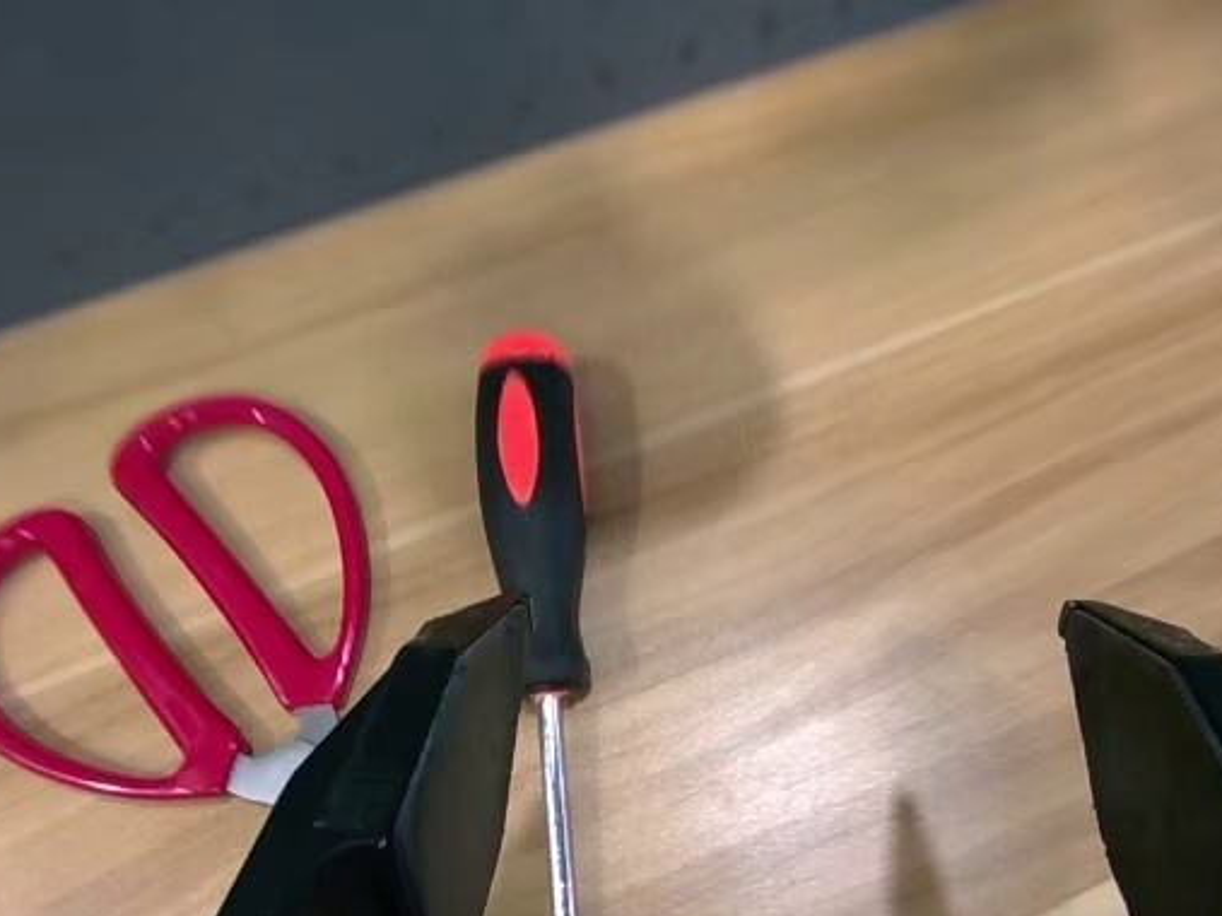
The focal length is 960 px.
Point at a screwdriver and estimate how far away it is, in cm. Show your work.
Pixel: (531, 476)
Edges: (524, 331), (550, 885)
Size in the image = sqrt((550 - 524)^2 + (885 - 331)^2) = 555 px
Physical size: about 12.7 cm
Depth = focal length * physical size / size in the image = 960 * 12.7 / 555 = 22.0 cm
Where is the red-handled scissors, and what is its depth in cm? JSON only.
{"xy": [312, 685], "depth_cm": 21.2}
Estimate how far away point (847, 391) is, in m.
0.242
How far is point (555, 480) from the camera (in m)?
0.211
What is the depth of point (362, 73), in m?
0.224
